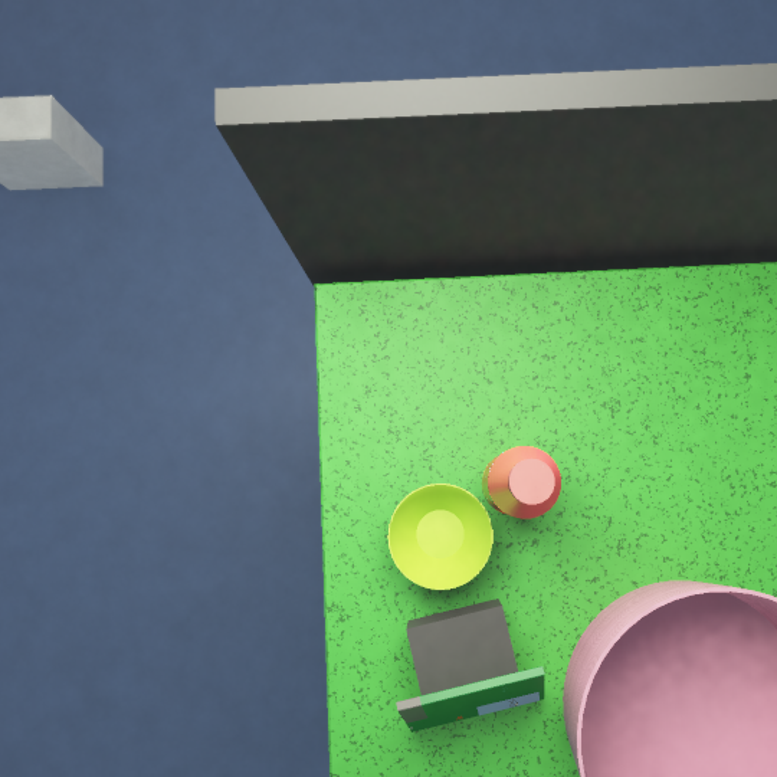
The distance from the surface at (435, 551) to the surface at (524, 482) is 6.3 inches.
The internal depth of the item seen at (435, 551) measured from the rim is 1.4 inches.
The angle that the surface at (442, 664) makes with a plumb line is 90 degrees.
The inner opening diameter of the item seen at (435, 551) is 3.1 inches.
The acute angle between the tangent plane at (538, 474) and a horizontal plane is 0 degrees.
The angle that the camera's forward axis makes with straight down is 8 degrees.
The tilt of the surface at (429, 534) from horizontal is 0 degrees.
